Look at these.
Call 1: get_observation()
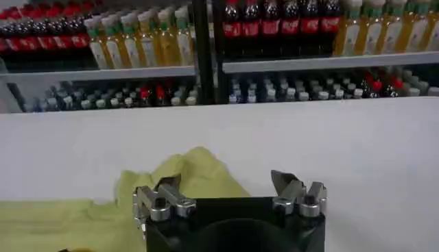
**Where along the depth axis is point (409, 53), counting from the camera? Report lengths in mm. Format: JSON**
{"estimate_mm": 825}

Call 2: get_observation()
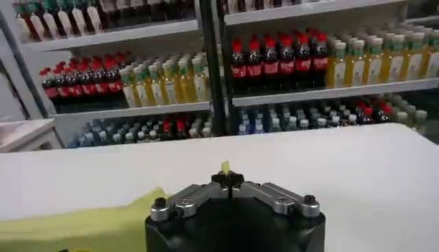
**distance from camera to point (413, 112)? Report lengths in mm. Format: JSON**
{"estimate_mm": 1036}

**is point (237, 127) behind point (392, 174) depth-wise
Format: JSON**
{"estimate": true}

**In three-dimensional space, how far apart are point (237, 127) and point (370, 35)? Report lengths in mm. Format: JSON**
{"estimate_mm": 751}

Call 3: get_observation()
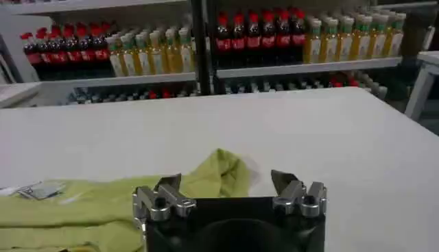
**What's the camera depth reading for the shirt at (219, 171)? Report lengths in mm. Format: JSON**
{"estimate_mm": 352}

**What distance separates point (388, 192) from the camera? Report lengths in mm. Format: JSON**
{"estimate_mm": 316}

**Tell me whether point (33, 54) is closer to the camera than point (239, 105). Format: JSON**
{"estimate": false}

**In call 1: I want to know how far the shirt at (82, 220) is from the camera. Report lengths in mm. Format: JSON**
{"estimate_mm": 238}

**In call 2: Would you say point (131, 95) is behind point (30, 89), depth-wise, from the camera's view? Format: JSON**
{"estimate": false}

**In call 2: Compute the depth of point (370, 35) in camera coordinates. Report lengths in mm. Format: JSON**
{"estimate_mm": 1036}

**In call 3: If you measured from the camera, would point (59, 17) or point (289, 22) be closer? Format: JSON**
{"estimate": "point (289, 22)"}

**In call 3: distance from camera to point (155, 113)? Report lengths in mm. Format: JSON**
{"estimate_mm": 599}

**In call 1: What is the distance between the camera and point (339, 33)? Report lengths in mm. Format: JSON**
{"estimate_mm": 837}

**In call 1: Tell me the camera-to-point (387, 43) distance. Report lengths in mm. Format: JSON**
{"estimate_mm": 829}

